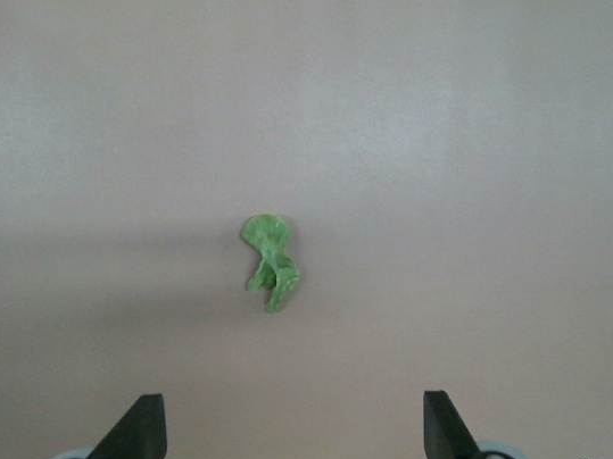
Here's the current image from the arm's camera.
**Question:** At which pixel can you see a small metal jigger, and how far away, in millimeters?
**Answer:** This image doesn't seem to have a small metal jigger in it.

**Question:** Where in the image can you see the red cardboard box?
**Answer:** There isn't a red cardboard box in this view.

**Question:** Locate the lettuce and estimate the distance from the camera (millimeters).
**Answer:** (282, 272), 595 millimeters

